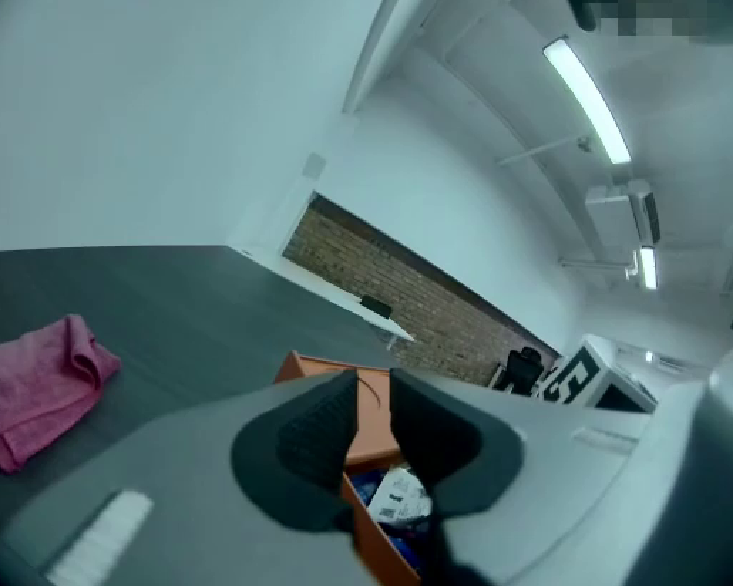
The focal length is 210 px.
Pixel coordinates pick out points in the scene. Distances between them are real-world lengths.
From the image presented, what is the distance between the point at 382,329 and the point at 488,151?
233.8 centimetres

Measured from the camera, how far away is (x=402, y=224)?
1.867 meters

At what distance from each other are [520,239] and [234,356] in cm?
300.9

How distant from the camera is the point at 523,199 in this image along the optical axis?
219.1 centimetres

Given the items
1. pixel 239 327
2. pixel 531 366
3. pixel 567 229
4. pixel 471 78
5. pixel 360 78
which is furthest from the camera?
pixel 567 229

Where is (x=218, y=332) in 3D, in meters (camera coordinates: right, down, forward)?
(-0.237, 0.067, 0.309)

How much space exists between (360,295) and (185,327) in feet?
5.829

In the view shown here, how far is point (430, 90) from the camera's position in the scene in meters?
1.557

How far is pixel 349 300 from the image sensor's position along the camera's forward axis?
4.683 feet

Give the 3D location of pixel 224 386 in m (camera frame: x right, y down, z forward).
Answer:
(-0.167, 0.114, 0.223)

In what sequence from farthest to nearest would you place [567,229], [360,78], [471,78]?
[567,229]
[471,78]
[360,78]

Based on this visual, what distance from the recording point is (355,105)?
1.335 metres

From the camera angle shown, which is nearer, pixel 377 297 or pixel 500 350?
pixel 377 297

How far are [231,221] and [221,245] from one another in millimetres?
114

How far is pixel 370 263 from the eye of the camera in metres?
1.986

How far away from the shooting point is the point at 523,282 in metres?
2.442

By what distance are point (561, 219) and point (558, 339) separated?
2.125m

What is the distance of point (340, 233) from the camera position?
1.854 m

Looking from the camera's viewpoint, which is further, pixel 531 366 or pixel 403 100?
pixel 531 366

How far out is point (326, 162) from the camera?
143.0 cm

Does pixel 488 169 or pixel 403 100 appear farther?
pixel 488 169

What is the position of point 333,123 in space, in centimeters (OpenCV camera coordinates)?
(-26.5, -131.8, 136.6)

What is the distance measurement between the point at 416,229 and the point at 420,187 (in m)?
0.413
